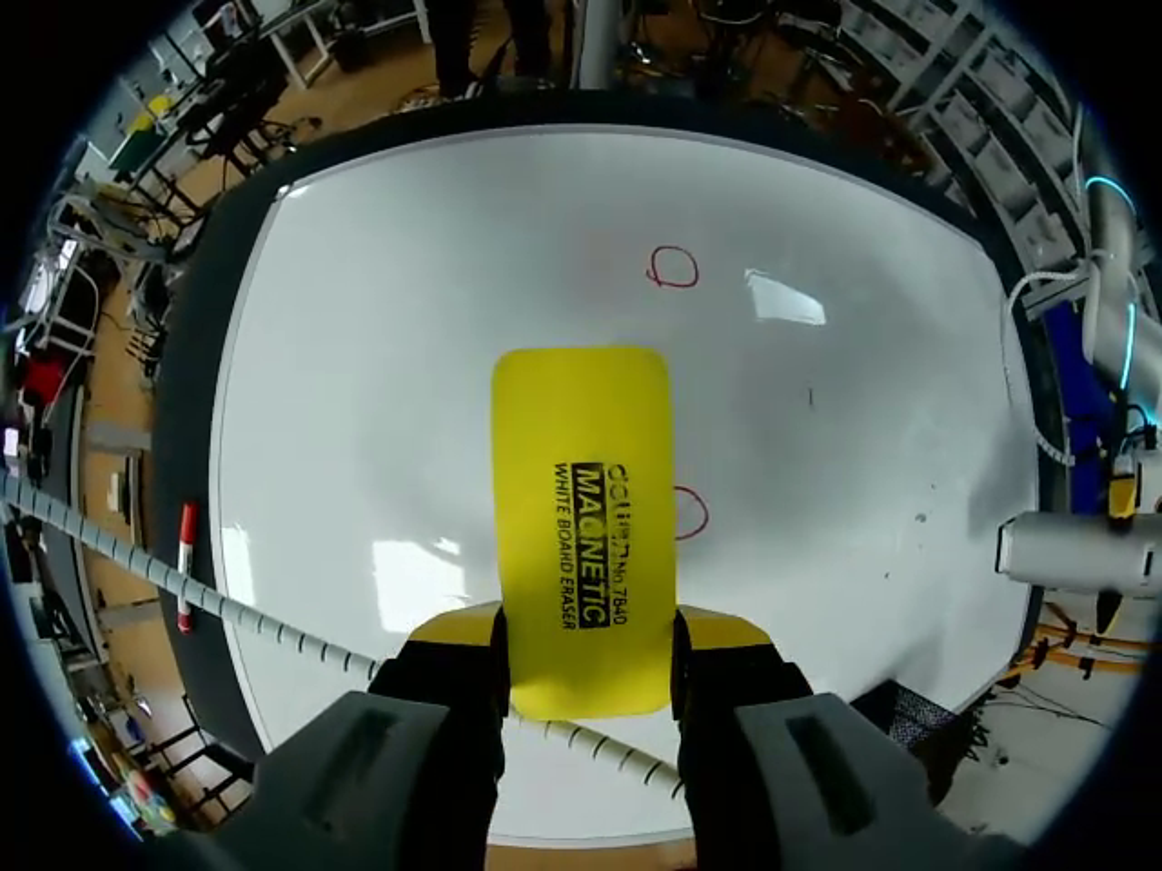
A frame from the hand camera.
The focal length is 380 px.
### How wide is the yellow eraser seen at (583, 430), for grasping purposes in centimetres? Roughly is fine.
4

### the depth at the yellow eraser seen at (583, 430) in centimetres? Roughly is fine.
10

